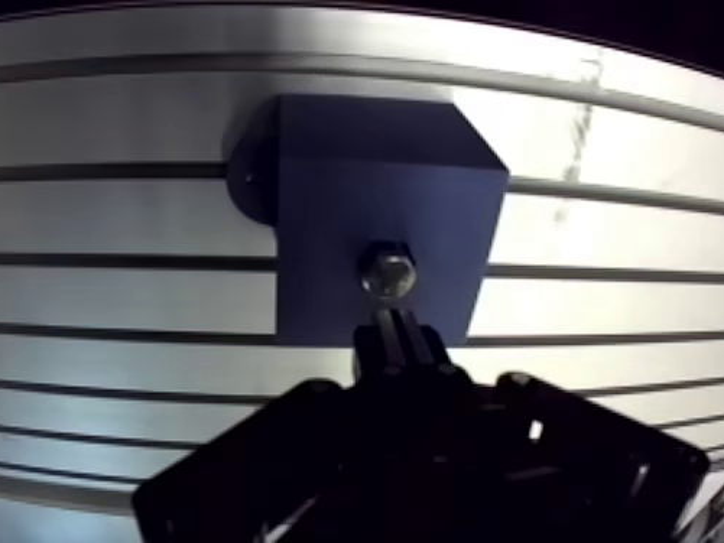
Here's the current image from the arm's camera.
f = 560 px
Input: Camera-to-spot at 331,298 range?
Output: 0.19 meters
Input: How distant is the blue block at 335,181 from the slotted worktop at 46,217?
Output: 0.16 meters
Input: Please tell me the depth of the blue block at 335,181 as seen from the camera.
Output: 0.17 meters
Input: Give me the depth of the spot at 324,249.
Output: 0.18 meters
Input: At what distance from the camera does the spot at 437,265 appear?
Output: 0.19 meters
Input: At what distance from the camera does the slotted worktop at 46,217 appear?
Output: 0.24 meters
